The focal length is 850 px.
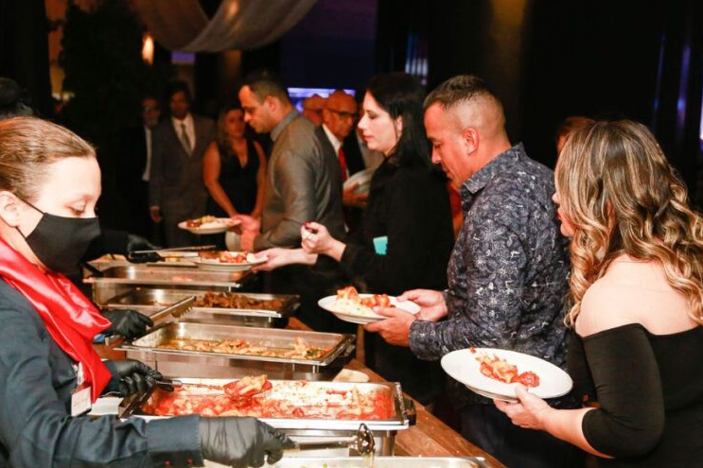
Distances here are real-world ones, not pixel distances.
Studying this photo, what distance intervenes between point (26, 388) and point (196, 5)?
8.13 metres

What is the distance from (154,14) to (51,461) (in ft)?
28.1

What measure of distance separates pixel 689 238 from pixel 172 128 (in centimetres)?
520

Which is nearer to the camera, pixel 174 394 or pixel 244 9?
pixel 174 394

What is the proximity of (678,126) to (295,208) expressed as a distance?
1690 millimetres

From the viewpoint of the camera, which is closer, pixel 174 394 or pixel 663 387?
pixel 663 387

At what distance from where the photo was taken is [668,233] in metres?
1.57

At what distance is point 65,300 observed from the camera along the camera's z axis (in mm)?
1309

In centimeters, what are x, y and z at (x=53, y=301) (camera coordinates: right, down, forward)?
(-45, 10, 128)

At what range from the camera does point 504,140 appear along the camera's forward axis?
224 centimetres

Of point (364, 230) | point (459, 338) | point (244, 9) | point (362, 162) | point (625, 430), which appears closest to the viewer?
point (625, 430)

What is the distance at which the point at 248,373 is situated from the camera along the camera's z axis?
2.20 m

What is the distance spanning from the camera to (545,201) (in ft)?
6.87

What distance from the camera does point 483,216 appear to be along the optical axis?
2054mm

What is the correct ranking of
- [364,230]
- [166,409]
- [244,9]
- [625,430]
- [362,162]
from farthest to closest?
[244,9] > [362,162] > [364,230] > [166,409] > [625,430]

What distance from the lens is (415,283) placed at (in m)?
2.71

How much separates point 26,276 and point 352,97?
3.65 m

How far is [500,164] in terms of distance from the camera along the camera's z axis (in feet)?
7.13

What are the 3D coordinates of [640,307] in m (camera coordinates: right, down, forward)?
(0.51, 0.13, 1.49)

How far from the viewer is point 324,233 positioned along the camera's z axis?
117 inches

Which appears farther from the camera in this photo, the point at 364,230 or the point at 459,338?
the point at 364,230

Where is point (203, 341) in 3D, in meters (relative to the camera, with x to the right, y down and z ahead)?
(-0.44, 0.32, 2.50)

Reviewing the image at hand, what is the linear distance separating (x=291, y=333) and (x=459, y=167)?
0.71 metres
